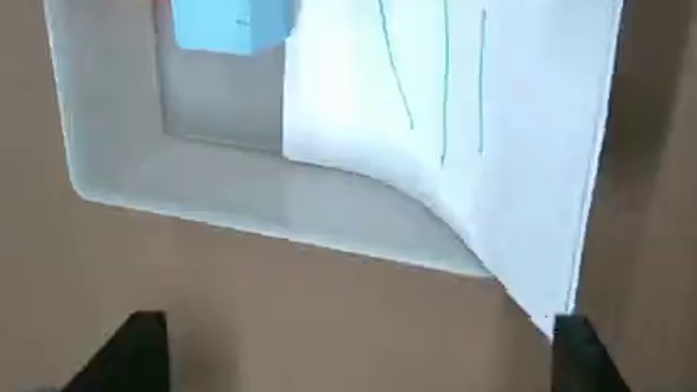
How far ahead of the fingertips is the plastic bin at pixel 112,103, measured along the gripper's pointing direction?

346 mm

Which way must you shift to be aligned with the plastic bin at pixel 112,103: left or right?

left

